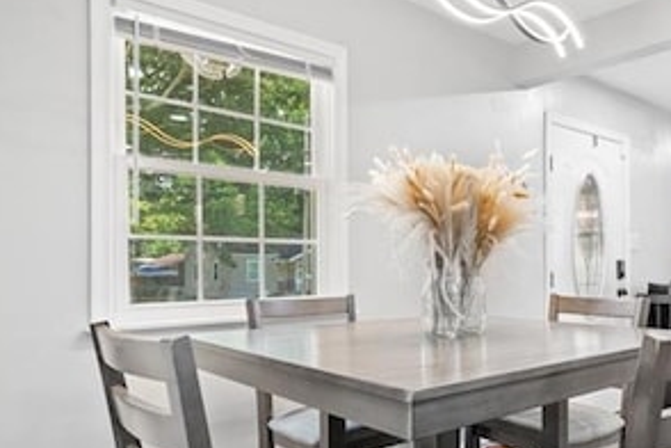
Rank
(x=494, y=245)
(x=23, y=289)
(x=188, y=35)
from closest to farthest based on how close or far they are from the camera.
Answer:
(x=494, y=245), (x=23, y=289), (x=188, y=35)

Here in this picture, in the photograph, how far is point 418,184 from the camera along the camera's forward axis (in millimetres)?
1570

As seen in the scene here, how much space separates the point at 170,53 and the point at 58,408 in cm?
136

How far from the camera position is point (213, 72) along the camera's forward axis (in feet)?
8.70

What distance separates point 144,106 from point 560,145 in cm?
265

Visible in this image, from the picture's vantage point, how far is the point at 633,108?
4.44 meters

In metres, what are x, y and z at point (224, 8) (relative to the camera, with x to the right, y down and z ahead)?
(-0.40, -0.86, 2.63)

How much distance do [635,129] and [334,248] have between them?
3026 millimetres

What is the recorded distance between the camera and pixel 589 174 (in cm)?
409

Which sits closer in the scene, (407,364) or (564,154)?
(407,364)

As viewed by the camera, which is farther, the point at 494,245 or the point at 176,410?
the point at 494,245

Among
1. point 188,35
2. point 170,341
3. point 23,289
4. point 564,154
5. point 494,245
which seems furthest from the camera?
point 564,154

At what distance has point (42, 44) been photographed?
2265 millimetres

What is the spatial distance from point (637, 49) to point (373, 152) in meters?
1.48

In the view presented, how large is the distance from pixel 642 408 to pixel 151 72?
2233 mm

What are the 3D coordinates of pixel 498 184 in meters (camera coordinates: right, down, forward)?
(0.46, -0.11, 1.59)

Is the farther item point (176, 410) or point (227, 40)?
point (227, 40)

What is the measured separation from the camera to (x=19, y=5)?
2.24 meters

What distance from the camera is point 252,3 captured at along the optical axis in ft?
8.87

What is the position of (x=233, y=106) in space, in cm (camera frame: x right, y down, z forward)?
(-38, -48, 269)

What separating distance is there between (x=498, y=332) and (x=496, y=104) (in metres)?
2.21

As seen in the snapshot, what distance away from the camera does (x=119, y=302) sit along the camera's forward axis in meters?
2.33

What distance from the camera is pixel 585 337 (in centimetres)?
150
